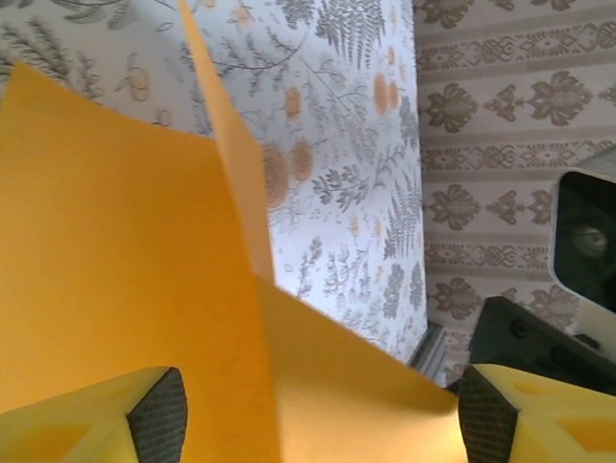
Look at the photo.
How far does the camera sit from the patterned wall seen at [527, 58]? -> 593 mm
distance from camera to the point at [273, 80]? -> 284 mm
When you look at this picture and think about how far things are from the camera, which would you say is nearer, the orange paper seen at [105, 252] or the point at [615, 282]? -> The point at [615, 282]
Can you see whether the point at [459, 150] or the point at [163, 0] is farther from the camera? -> The point at [459, 150]
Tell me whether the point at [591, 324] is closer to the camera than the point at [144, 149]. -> Yes
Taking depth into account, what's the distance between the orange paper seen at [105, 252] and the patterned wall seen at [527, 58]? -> 598 mm
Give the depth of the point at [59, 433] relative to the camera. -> 72 mm
